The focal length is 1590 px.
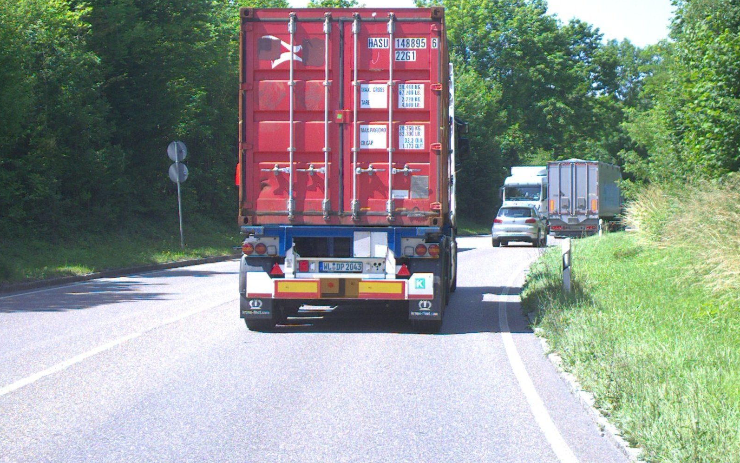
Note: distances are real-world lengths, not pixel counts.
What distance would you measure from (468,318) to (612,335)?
4943 millimetres

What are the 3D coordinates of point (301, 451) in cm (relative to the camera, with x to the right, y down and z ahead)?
(-40, 127, 927)

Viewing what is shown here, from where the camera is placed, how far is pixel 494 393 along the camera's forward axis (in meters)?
12.1

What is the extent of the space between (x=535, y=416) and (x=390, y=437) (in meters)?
1.36

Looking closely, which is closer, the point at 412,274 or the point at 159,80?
the point at 412,274

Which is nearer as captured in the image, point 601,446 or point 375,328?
point 601,446

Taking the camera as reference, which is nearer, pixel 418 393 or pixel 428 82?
pixel 418 393

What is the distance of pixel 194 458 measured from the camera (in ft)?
29.2

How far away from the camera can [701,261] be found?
2603 cm

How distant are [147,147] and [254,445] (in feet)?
146

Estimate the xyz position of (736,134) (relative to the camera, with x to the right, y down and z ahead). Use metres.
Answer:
(6.44, -1.70, 28.02)

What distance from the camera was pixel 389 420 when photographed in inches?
412

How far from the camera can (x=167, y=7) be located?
52629 millimetres

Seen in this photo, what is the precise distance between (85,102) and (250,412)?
35.5 m

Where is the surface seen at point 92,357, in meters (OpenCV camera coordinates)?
(-2.51, 1.13, 14.41)

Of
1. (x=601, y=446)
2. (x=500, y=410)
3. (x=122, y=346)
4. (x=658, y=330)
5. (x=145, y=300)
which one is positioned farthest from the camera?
(x=145, y=300)

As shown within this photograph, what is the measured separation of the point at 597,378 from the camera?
40.3 ft

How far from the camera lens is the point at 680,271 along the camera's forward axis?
2537 cm

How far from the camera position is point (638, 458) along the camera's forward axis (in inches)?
358

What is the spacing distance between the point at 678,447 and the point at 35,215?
3425 cm

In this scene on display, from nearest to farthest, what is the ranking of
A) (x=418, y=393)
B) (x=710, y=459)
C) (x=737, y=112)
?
1. (x=710, y=459)
2. (x=418, y=393)
3. (x=737, y=112)

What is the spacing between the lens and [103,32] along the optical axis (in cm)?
4955

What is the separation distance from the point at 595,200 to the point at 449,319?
60249 millimetres
